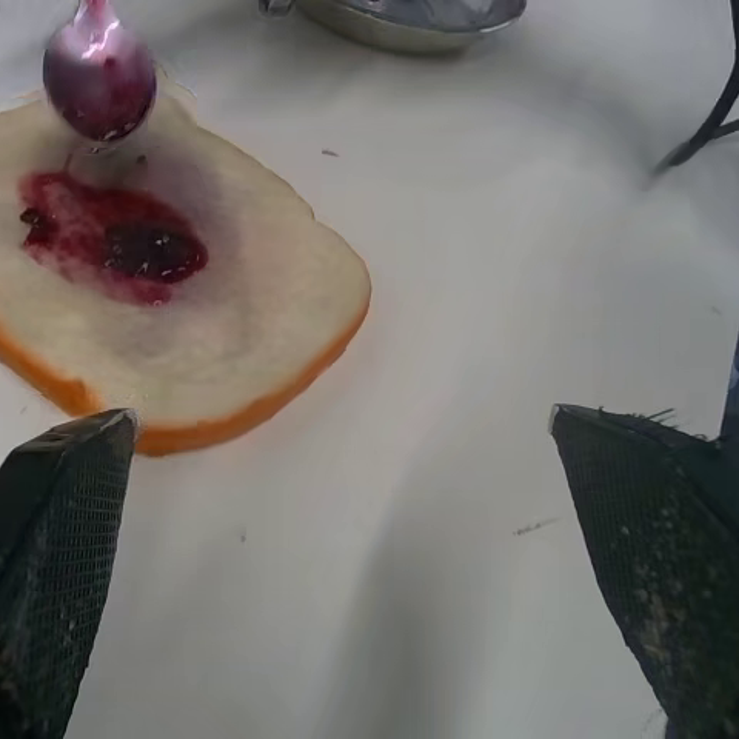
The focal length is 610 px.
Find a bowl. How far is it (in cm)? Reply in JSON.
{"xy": [419, 25], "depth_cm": 26.7}
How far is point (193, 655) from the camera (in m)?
0.125
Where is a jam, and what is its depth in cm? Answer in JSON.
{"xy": [111, 237], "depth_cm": 17.0}
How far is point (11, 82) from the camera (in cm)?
21.9
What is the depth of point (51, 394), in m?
0.147
